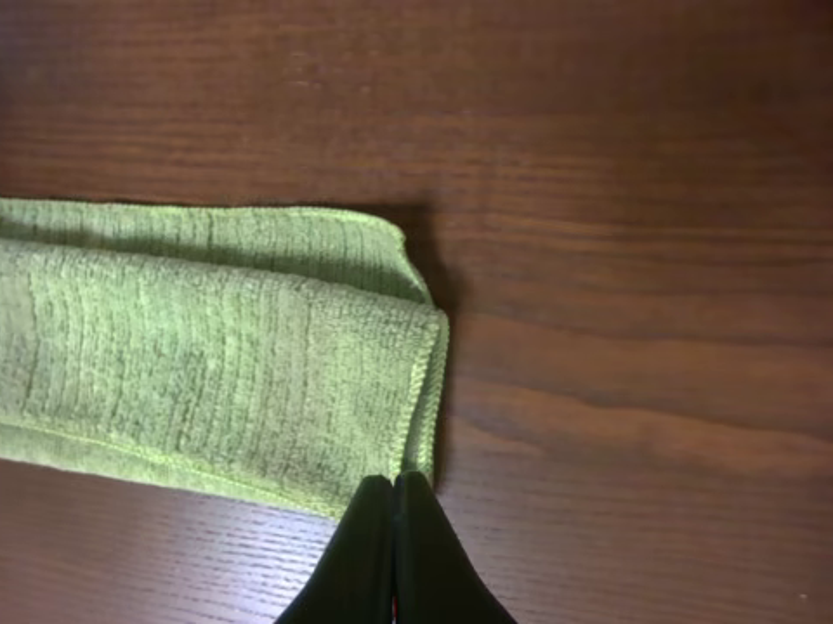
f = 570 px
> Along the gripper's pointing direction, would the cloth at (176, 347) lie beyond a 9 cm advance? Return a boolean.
true
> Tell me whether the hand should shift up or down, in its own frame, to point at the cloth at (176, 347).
down
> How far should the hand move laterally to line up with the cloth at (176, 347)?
0.087 m to the left
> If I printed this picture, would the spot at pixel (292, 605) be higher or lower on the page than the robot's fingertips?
lower
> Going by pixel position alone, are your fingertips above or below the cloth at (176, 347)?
below
